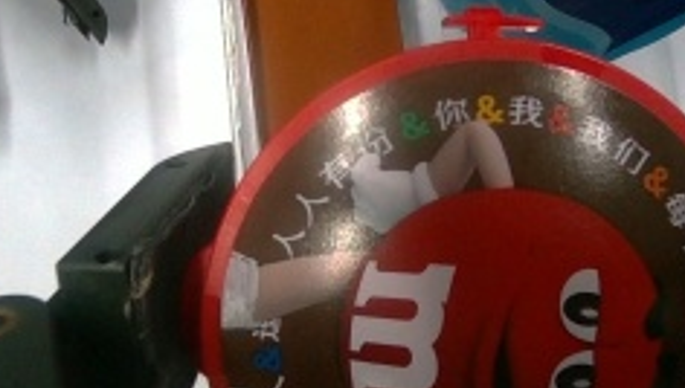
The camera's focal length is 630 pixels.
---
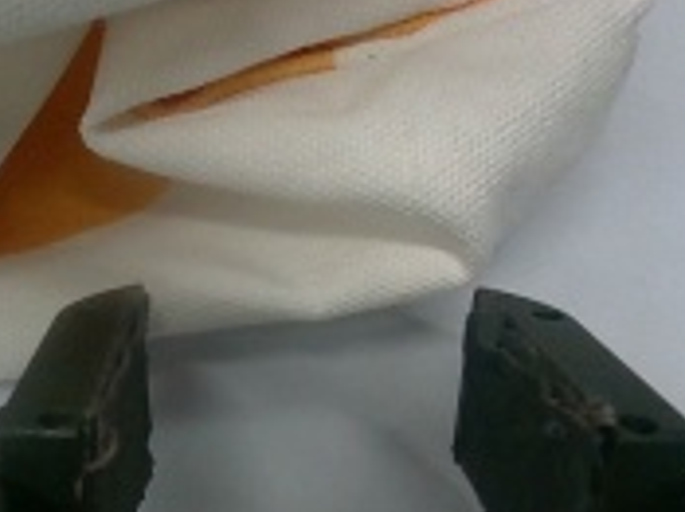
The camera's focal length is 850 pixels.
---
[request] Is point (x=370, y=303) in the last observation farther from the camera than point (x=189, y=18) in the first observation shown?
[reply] No
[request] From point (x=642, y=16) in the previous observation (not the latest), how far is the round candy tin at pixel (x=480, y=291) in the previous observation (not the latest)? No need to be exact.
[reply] Roughly 4 in
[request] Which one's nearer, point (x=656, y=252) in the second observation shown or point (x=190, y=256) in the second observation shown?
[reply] Point (x=190, y=256) in the second observation shown
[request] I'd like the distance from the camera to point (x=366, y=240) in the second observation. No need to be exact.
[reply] Roughly 4 in
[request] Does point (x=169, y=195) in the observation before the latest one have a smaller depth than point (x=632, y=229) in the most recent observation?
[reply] Yes
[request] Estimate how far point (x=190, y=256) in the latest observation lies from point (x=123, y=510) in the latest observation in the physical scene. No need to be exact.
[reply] Roughly 2 in
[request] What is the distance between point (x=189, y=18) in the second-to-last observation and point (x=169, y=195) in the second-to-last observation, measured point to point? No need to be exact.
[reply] Roughly 7 in
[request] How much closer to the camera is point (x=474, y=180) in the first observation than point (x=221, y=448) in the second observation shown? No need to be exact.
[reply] 2 in
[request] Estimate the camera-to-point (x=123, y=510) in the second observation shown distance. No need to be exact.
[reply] Roughly 3 in
